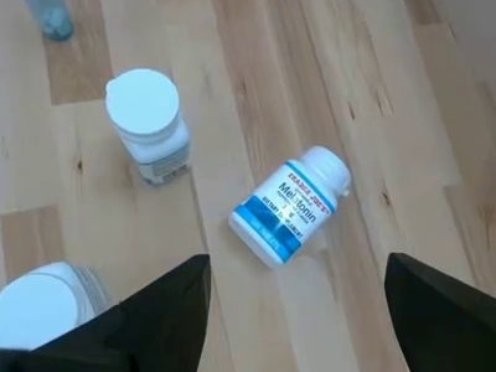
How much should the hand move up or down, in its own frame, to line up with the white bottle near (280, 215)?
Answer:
44 mm down
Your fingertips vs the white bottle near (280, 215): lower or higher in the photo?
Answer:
lower
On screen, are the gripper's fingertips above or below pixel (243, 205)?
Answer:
below
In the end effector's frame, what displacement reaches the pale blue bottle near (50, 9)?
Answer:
160 mm left, 86 mm up and 209 mm forward
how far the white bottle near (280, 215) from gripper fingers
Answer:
155 mm
